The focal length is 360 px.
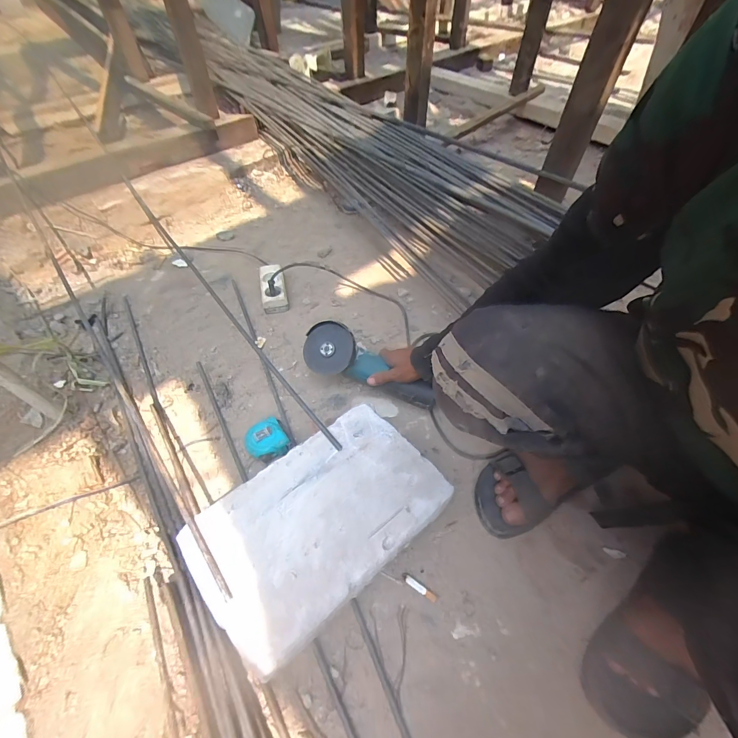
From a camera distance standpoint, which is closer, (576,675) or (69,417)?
(576,675)

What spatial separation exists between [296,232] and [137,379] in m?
0.613

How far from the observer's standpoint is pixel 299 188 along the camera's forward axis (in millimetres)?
1199

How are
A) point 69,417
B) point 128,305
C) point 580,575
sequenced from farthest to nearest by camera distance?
point 128,305, point 69,417, point 580,575

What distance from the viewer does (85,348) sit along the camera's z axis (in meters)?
0.808

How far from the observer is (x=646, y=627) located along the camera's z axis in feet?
1.456

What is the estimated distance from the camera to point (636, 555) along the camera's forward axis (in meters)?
0.523

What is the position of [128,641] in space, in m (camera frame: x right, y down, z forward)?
(-0.303, 0.343, 0.448)

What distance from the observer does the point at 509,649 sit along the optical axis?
18.25 inches

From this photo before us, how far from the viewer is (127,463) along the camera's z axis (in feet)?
2.054

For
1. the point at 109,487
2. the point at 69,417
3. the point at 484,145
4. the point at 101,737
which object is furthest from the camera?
the point at 484,145

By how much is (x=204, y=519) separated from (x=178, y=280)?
71.2 cm

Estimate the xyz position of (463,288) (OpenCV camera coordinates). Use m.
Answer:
(0.233, -0.198, 0.878)

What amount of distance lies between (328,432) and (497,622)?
34.7 cm

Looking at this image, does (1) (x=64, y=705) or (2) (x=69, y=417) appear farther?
(2) (x=69, y=417)

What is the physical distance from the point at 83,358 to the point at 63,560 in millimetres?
436

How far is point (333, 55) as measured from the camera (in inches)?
79.64

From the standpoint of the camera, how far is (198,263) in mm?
1005

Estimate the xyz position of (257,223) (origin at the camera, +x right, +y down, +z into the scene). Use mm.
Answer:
(-348, -453, 1104)

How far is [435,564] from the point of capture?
0.524 metres

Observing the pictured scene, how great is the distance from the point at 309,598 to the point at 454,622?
0.697 feet

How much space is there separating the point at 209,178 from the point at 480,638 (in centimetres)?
137.4

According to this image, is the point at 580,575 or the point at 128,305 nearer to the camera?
the point at 580,575
